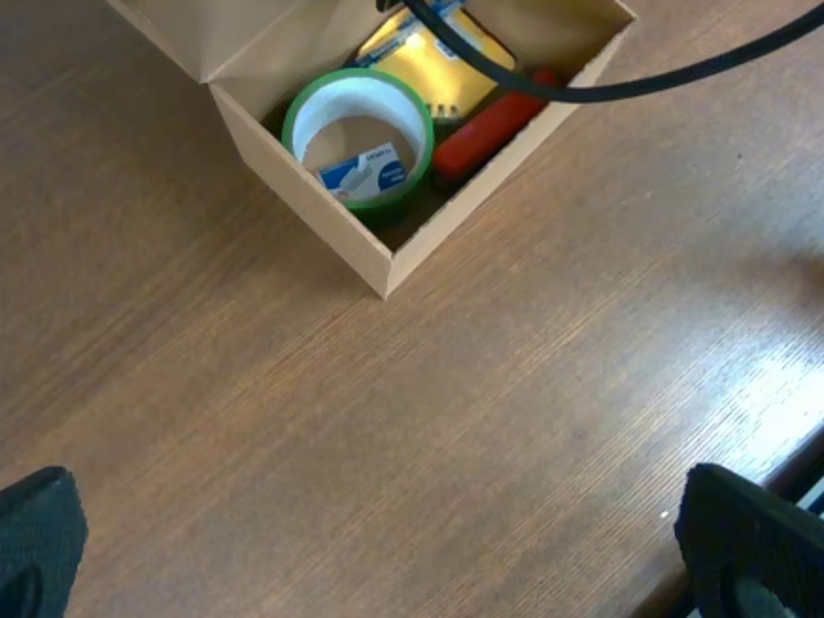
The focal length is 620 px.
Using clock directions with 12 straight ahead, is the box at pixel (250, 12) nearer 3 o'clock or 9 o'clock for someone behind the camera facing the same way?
9 o'clock.
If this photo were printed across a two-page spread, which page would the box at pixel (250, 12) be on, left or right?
Left.
